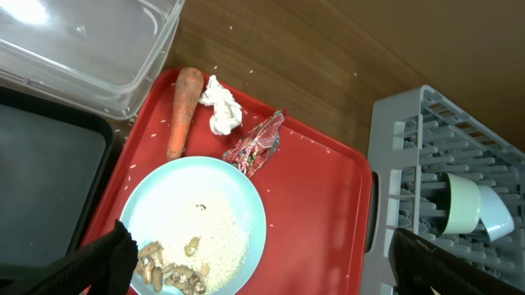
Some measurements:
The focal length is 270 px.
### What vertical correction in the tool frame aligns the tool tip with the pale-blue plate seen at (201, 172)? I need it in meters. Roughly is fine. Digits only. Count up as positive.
-0.11

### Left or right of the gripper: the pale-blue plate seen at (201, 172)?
left

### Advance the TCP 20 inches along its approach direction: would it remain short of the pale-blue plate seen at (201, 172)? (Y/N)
N

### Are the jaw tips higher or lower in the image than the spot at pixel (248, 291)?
higher

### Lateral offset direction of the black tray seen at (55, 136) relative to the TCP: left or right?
left

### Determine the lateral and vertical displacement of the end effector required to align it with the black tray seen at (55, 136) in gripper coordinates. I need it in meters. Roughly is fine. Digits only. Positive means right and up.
[-0.23, -0.05]

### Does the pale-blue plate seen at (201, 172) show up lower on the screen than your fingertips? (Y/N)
N

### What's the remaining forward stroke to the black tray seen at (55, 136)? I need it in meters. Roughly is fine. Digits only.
0.20

